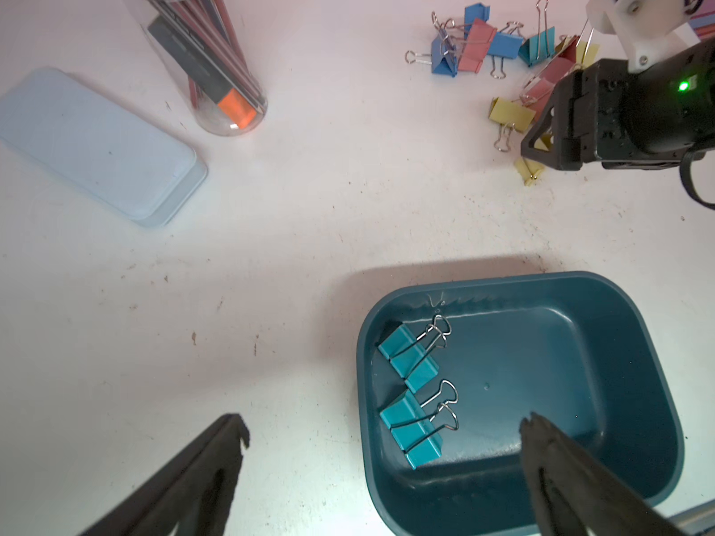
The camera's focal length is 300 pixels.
The estimated distance from the surface at x=165, y=175 to the surface at x=576, y=257 is 17.4 inches.
The distance between the lens and the surface at x=116, y=254 is 12.3 inches.
The surface at x=542, y=177 sits 13.9 inches from the camera.
Between the surface at x=576, y=257 and the surface at x=287, y=392, the one closer to the camera is the surface at x=287, y=392.
The surface at x=177, y=206 has a depth from the camera of 12.6 inches.
The vector from the surface at x=116, y=254 to the surface at x=287, y=392 has a length of 8.3 inches.
As the crow flies, the surface at x=177, y=206 to the surface at x=700, y=516 is 22.3 inches.
